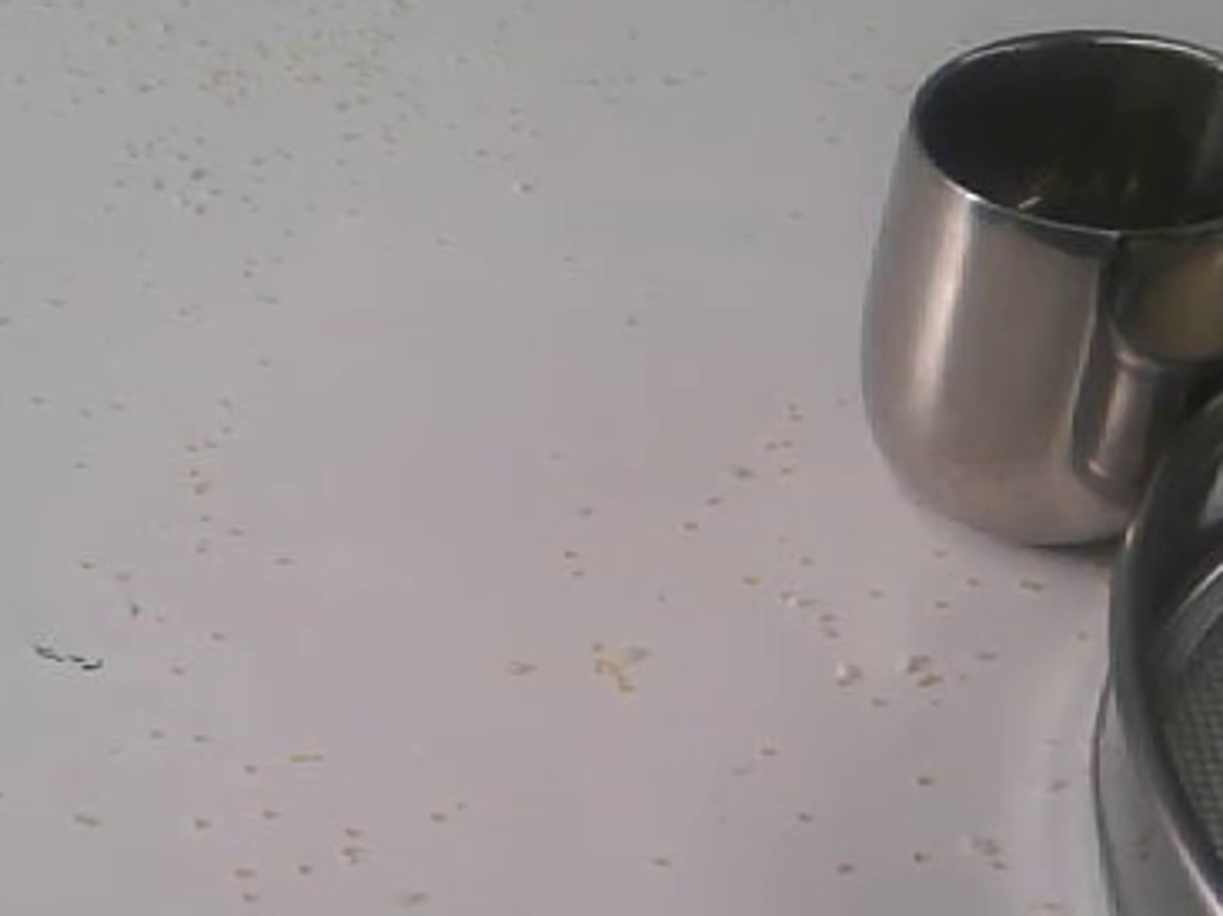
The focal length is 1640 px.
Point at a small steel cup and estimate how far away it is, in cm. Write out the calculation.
Pixel: (1097, 198)
Edge pixels: (1027, 543), (1131, 36)
Apparent size = sqrt((1131 - 1027)^2 + (543 - 36)^2) = 518 px
Real size: about 9.5 cm
Distance = focal length * real size / apparent size = 1640 * 9.5 / 518 = 30.1 cm
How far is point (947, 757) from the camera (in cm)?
29.7
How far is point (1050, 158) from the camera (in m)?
0.32
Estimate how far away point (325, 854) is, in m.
0.29
